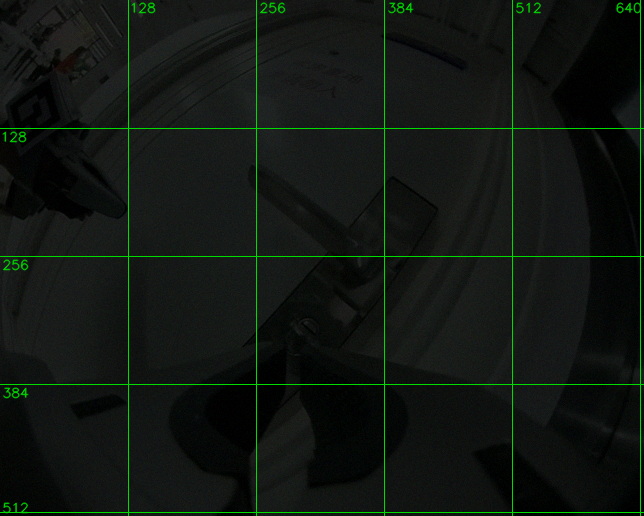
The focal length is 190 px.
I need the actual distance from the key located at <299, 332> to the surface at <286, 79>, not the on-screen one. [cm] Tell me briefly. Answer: ~45.3cm
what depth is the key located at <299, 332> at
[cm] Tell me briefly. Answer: Maybe 16.8cm.
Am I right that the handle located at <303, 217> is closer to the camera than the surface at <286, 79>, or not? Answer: Yes
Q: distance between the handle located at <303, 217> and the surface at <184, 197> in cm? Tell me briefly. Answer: I get 20.6cm.
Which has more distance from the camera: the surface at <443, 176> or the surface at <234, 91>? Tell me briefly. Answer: The surface at <234, 91>, it's more distant.
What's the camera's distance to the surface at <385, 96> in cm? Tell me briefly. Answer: It's roughly 26.9cm from the lens.
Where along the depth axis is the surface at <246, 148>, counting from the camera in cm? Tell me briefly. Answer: Somewhere near 23.5cm.
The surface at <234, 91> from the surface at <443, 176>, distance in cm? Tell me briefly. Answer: I'd say 42.2cm.
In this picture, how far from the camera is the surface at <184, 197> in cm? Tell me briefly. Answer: Somewhere near 21.6cm.
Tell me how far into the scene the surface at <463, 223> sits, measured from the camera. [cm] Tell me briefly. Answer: Roughly 17.6cm.
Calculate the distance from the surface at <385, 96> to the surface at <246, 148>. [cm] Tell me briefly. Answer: Straight line: 27.0cm.
